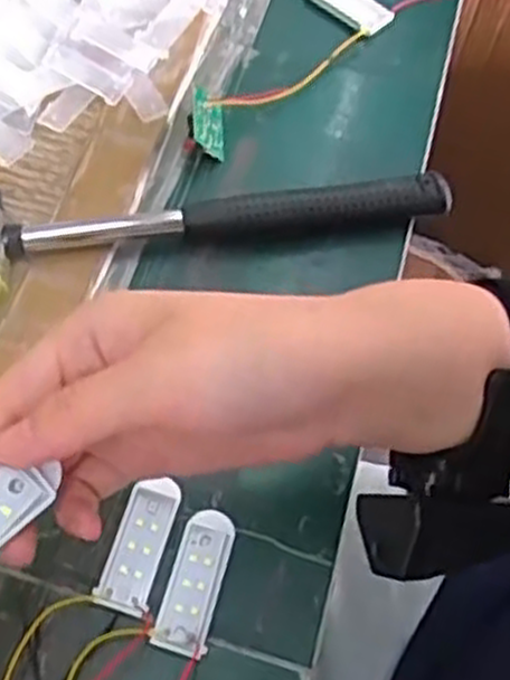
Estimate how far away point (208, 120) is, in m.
0.455
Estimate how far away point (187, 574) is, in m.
0.346
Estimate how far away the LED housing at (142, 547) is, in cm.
35.8
